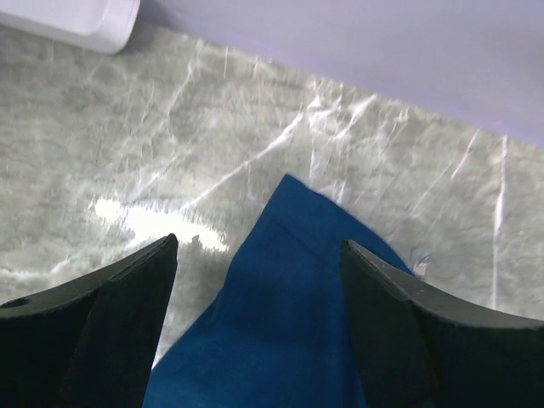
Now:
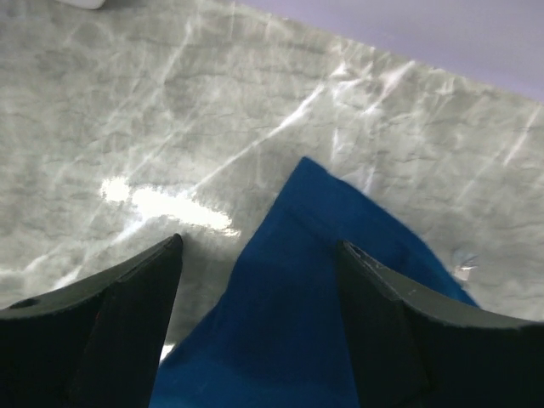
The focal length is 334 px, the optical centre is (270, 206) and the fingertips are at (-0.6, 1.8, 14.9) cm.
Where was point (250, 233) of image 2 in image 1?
[243, 238]
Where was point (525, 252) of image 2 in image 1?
[471, 251]
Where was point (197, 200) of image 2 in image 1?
[198, 211]
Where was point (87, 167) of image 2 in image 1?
[103, 184]
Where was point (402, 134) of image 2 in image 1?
[367, 155]
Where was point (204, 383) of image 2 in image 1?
[204, 367]
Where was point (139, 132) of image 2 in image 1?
[149, 154]
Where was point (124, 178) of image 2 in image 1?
[135, 193]
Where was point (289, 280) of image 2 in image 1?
[276, 277]
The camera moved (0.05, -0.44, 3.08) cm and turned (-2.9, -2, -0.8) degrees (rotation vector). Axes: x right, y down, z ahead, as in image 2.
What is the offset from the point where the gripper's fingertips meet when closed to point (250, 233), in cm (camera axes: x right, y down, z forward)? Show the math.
Match in image 1: (243, 238)
Lens distortion: small
With the camera's turn undone = (243, 238) rotated by (2.9, 2, 0.8) degrees = (254, 221)
Shift in y = 221 − 233 = -12 px
Pixels from centre = 221 − 206 = 15 px
Depth = (focal length × move down − pixels from centre × move ahead) / shift = (334 × (-0.44) − 15 × 3.08) / (-12) = (-146.96 − 46.2) / (-12) = -193.16 / (-12) = 16.1 cm
Right of the camera = (x − centre x) × depth / focal length = (250 − 270) × 16.1 / 334 = -1.0 cm
Down from the camera = (y − centre y) × depth / focal length = (233 − 206) × 16.1 / 334 = 1.3 cm
From the fingertips = (right, down, depth) − fingertips = (-1.0, 1.3, 16.1) − (-0.6, 1.8, 14.9) = (-0.4, -0.5, 1.2) cm
Would closing now pinch that exact spot? maybe
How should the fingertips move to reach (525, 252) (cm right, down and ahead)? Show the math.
Match in image 1: (471, 251)
Lens distortion: small
With the camera's turn undone = (471, 251) rotated by (2.9, 2, 0.8) degrees = (485, 238)
Shift in x = 485 − 525 = -40 px
Pixels from centre = 485 − 270 = 215 px
Depth = (focal length × move right − pixels from centre × move ahead) / shift = (334 × 0.05 − 215 × 3.08) / (-40) = (16.7 − 662.2) / (-40) = -645.5 / (-40) = 16.1 cm
Right of the camera ≈ 12.5 cm
Down from the camera ≈ 2.3 cm
From the fingertips = (right, down, depth) − fingertips = (12.5, 2.3, 16.1) − (-0.6, 1.8, 14.9) = (13.1, 0.5, 1.2) cm
Would closing now pinch that exact spot? no
